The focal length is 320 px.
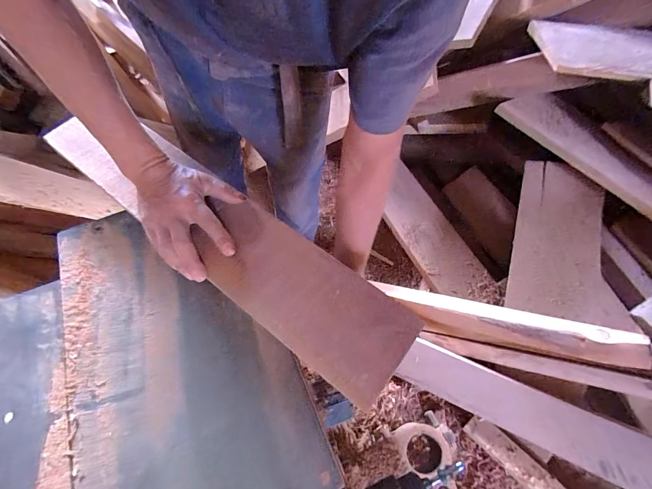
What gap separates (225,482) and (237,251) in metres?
0.256

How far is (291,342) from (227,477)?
0.151 m

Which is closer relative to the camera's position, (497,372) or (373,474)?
(373,474)

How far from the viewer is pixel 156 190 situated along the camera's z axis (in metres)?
0.416

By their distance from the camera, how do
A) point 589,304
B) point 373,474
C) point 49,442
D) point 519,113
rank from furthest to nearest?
point 519,113 > point 589,304 > point 373,474 > point 49,442

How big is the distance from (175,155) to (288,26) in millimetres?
297

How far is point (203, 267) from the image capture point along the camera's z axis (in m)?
0.408

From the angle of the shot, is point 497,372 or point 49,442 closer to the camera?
point 49,442

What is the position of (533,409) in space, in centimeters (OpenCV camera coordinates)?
(48.2, 38.4, 74.3)

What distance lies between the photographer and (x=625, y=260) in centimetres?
86.5

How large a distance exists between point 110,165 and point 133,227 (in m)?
0.108

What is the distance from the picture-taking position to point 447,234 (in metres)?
1.041

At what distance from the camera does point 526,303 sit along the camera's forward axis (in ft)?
2.741

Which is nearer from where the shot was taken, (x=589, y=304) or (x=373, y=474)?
(x=373, y=474)

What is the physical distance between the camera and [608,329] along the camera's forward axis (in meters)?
0.641

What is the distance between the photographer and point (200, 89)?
560mm

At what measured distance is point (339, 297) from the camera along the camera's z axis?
15.56 inches

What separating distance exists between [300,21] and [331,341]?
322 mm

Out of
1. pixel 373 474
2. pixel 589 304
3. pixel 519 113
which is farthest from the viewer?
pixel 519 113

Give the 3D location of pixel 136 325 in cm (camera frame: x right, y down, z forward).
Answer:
(-25.0, 10.6, 42.2)

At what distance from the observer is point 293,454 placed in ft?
1.155

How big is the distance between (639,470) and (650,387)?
0.179 metres

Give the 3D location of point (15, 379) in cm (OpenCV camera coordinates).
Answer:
(-37.9, 16.5, 39.0)
